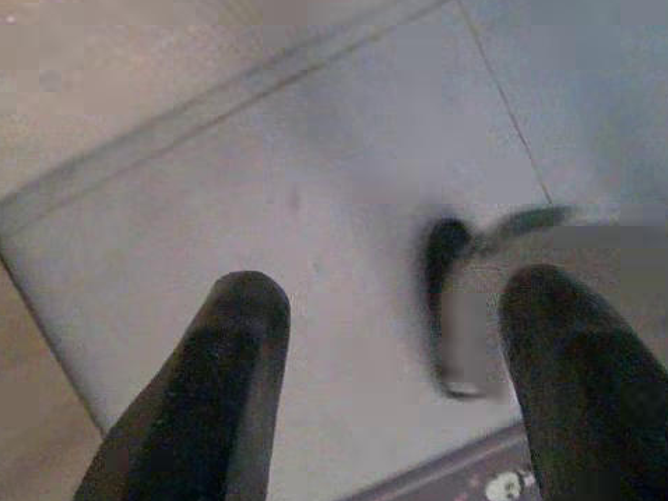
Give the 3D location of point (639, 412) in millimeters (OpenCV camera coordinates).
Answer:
(35, 18, 61)

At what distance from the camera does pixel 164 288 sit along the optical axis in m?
0.624

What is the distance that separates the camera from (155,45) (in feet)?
1.429

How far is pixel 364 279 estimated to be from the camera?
2.007 ft

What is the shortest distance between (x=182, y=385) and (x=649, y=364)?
0.186ft

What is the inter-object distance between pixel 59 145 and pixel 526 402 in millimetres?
578

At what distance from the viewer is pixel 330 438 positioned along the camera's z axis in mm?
630

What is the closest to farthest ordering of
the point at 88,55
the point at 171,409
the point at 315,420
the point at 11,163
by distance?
the point at 171,409, the point at 88,55, the point at 11,163, the point at 315,420

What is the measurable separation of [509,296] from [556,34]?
55.1cm

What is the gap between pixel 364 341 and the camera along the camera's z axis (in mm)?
618

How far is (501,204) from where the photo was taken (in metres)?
0.593

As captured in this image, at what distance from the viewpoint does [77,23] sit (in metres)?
0.356

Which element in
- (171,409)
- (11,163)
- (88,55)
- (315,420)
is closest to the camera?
(171,409)

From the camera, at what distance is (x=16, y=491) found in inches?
18.50

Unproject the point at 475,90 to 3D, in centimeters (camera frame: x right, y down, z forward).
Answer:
(14.7, -16.7, 57.8)

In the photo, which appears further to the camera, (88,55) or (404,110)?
(404,110)

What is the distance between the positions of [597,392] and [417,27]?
56.3cm

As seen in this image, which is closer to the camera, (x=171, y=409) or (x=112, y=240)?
(x=171, y=409)

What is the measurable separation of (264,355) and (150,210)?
22.42 inches

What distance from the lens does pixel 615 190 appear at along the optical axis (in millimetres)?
580

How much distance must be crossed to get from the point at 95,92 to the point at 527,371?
471 mm

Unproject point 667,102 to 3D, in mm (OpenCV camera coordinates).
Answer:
(344, -153, 564)
